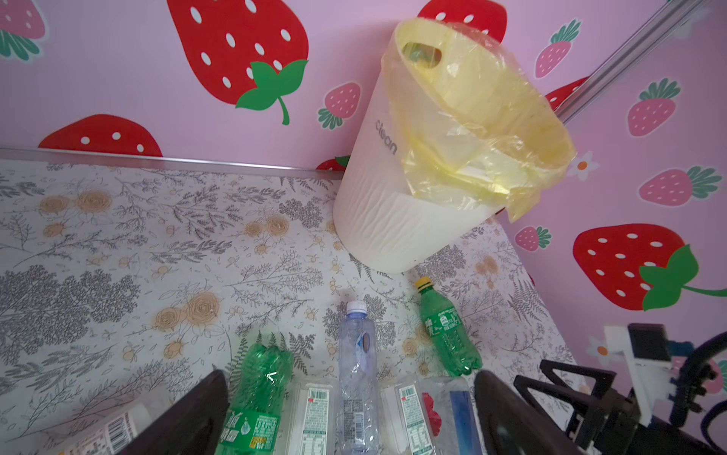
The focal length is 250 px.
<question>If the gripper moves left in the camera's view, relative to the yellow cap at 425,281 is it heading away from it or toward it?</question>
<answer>Away from it</answer>
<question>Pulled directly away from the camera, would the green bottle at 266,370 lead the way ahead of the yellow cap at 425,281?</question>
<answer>No</answer>
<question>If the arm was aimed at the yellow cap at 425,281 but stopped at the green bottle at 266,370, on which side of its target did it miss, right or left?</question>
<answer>Left</answer>
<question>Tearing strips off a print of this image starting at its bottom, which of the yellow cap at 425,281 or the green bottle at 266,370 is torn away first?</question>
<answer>The green bottle</answer>
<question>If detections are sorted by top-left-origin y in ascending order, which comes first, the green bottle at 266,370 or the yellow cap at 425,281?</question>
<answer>The yellow cap</answer>
